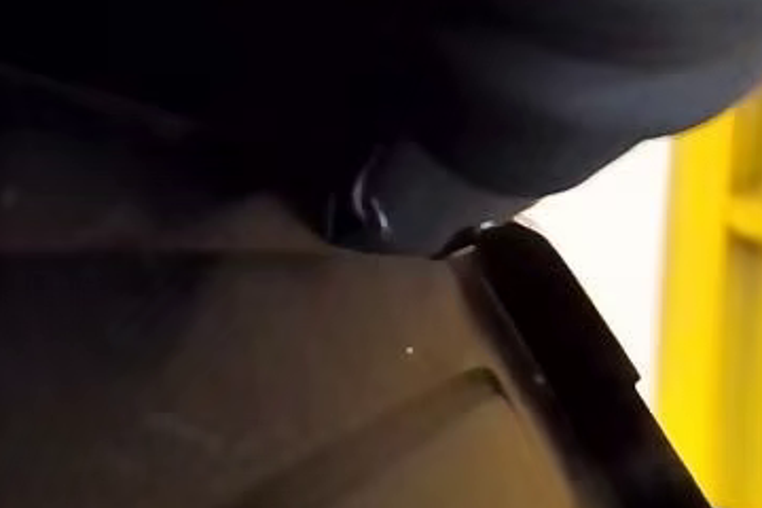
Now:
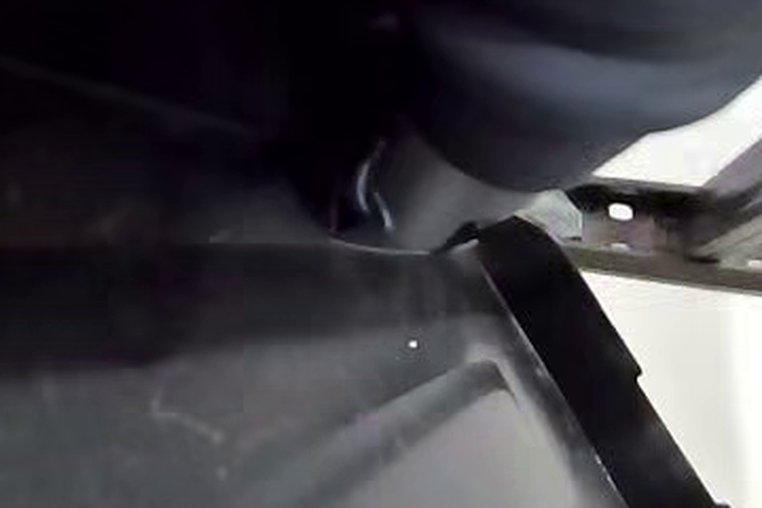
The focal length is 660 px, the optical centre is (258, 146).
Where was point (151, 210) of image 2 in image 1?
on the gripper
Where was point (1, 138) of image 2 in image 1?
on the gripper
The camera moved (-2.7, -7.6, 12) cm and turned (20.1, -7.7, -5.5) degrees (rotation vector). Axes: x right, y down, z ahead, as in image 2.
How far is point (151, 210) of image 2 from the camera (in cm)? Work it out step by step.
In image 1: it moves with the camera, so can't triangulate
Depth by eye ≈ 9.8 cm
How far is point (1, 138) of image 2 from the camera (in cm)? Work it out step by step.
In image 1: it moves with the camera, so can't triangulate
Depth by eye ≈ 8.4 cm
